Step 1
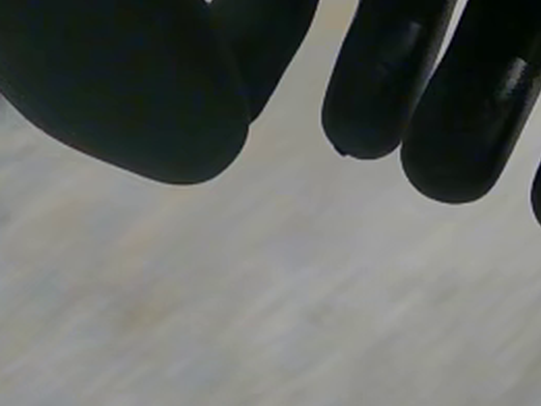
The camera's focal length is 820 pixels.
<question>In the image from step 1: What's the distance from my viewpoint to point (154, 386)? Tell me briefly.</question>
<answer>That's 24.6 inches.</answer>
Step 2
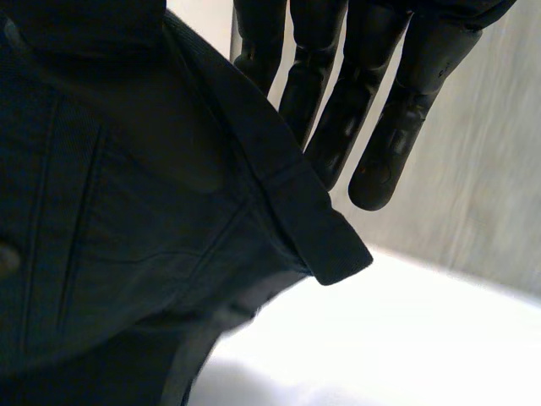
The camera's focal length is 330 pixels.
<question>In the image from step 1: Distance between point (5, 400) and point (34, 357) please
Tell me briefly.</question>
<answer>Straight line: 1.6 inches.</answer>
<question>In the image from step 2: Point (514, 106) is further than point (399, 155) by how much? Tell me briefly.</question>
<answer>Around 14.3 inches, I think.</answer>
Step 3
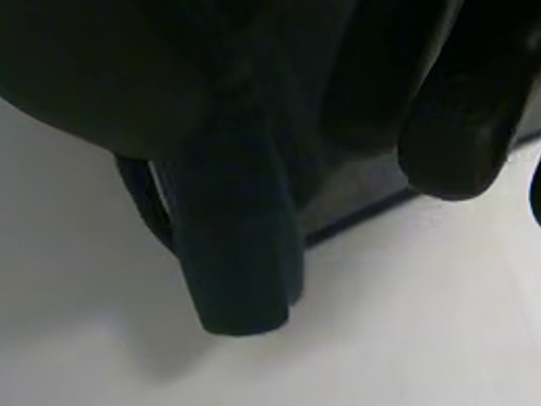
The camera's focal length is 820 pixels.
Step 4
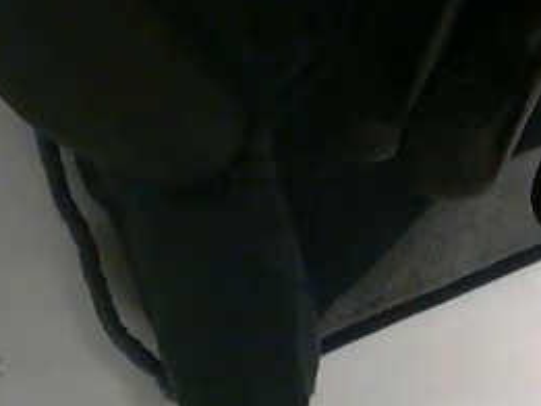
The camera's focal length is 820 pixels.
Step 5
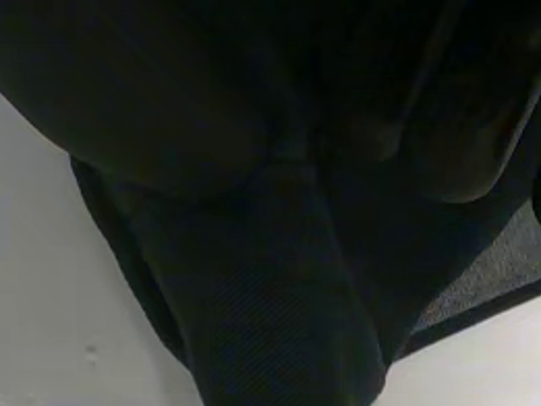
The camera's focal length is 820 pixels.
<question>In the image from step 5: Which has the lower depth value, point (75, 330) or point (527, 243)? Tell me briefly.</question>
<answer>The nearer one is point (75, 330).</answer>
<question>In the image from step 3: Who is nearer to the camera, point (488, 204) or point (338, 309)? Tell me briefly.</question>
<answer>Going with point (338, 309).</answer>
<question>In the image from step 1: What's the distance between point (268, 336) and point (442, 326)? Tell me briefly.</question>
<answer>Best guess: 5.1 inches.</answer>
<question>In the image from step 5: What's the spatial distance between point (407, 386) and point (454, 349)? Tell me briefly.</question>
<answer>0.5 inches</answer>
